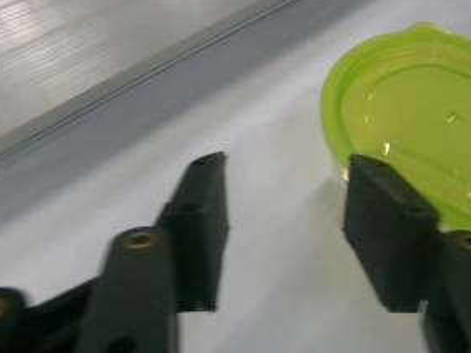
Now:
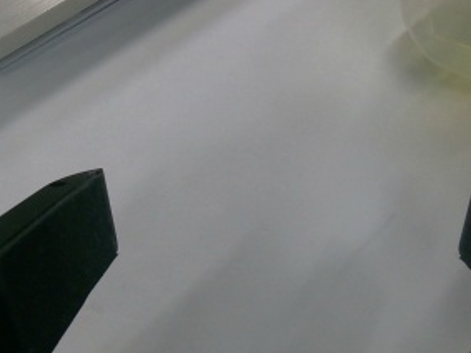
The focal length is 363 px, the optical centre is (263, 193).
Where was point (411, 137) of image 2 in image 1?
[354, 311]
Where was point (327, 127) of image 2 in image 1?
[274, 297]
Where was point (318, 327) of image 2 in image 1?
out of view
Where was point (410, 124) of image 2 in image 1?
[352, 296]
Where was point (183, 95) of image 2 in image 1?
hidden
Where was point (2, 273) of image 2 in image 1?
on the gripper
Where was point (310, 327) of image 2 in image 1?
out of view
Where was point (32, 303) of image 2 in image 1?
on the gripper
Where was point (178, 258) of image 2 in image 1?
out of view
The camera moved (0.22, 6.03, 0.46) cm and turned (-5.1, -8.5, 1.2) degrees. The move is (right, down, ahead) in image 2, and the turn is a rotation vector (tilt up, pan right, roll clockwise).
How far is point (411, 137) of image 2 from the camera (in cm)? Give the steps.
Same point in image 1: (354, 311)
Lens distortion: small
Corrected for the turn = (354, 311) rotated by (5.1, 8.5, -1.2) degrees = (413, 279)
Parallax in y = 279 - 137 = 142 px
Pixels from centre = 279 - 193 = 86 px
Depth = (focal length * move down - pixels from centre * move ahead) / parallax = (363 * 6.03 - 86 * 0.46) / 142 = (2188.89 - 39.56) / 142 = 2149.33 / 142 = 15.1 cm
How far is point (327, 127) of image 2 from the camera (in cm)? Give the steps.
Same point in image 1: (274, 297)
Lens distortion: small
Corrected for the turn = (274, 297) rotated by (5.1, 8.5, -1.2) degrees = (330, 263)
Parallax in y = 263 - 127 = 136 px
Pixels from centre = 263 - 193 = 70 px
Depth = (focal length * move down - pixels from centre * move ahead) / parallax = (363 * 6.03 - 70 * 0.46) / 136 = (2188.89 - 32.2) / 136 = 2156.69 / 136 = 15.9 cm
